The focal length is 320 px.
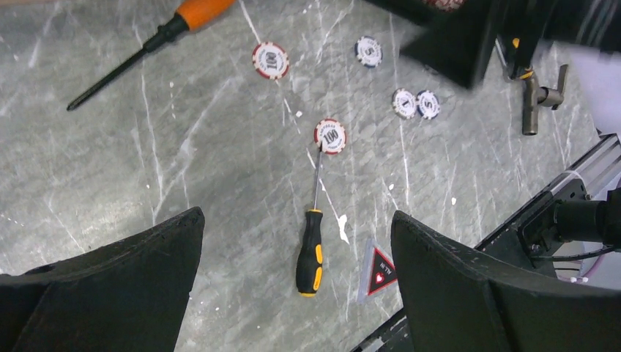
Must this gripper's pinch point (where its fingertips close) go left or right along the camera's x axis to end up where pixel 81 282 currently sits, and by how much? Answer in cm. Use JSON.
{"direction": "left", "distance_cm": 4.4}

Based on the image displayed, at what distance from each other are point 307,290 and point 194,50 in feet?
0.830

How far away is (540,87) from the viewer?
0.518m

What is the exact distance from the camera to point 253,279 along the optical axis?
0.304 m

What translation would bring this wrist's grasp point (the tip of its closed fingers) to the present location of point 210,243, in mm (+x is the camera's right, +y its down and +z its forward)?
(-85, 42, 141)

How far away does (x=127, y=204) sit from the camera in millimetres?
266

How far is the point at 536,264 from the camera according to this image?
1.572 ft

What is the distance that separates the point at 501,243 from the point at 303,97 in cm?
35.7

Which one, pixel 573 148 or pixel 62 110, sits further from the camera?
pixel 573 148

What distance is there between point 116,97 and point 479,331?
304 millimetres

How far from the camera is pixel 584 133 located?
59.2 cm

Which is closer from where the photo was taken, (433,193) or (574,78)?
(433,193)

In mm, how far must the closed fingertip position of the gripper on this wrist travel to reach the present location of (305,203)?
185

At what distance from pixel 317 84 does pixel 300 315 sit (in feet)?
0.812

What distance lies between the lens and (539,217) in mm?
488

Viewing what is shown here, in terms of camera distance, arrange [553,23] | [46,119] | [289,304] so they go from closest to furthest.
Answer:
[553,23]
[46,119]
[289,304]

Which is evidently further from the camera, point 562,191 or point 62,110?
point 562,191

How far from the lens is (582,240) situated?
47.6 centimetres

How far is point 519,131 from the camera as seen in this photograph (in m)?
0.506

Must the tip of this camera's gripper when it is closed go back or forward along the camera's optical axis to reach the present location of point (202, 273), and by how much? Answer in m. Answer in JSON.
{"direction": "forward", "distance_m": 0.136}

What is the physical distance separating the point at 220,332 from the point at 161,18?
29.5cm

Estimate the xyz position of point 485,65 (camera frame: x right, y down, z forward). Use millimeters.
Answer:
(125, -80, 223)

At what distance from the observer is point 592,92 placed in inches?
25.22

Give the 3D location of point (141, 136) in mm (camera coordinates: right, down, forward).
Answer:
(-147, -37, 275)

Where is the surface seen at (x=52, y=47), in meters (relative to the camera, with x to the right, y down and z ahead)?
(-0.209, -0.106, 0.254)

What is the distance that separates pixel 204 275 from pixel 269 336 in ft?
0.290

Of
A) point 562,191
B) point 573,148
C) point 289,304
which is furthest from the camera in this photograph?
point 573,148
